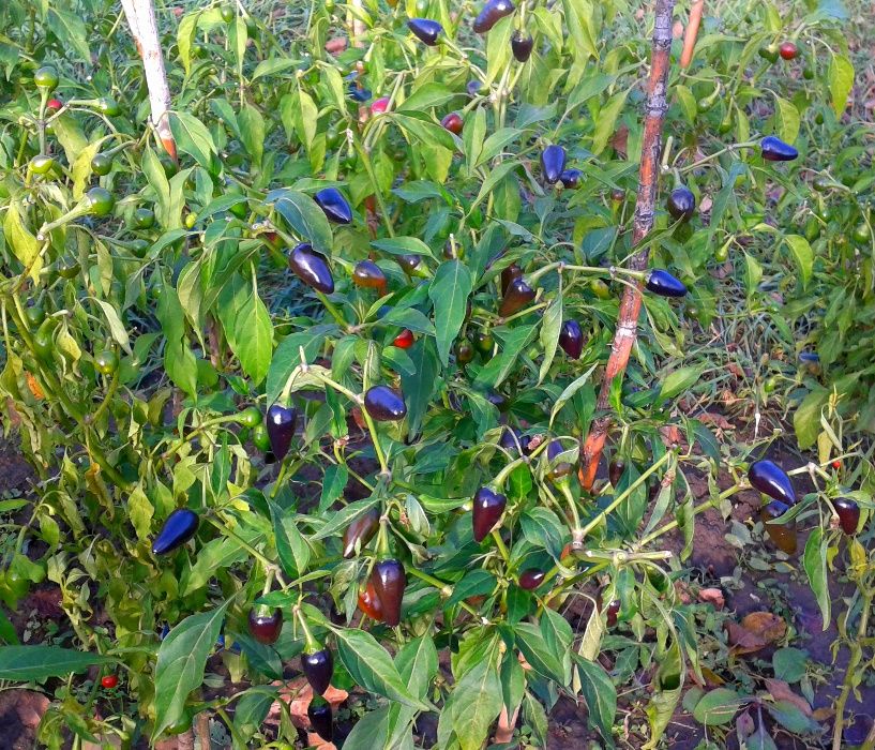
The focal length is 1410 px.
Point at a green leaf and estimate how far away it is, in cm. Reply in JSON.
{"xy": [183, 664], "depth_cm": 62.8}
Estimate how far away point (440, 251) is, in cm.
73.6
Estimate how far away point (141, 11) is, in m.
0.768
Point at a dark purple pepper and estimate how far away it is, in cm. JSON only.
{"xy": [389, 588], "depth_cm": 59.1}
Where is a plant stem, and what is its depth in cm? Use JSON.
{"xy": [623, 495], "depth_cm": 62.3}
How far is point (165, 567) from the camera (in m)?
0.781
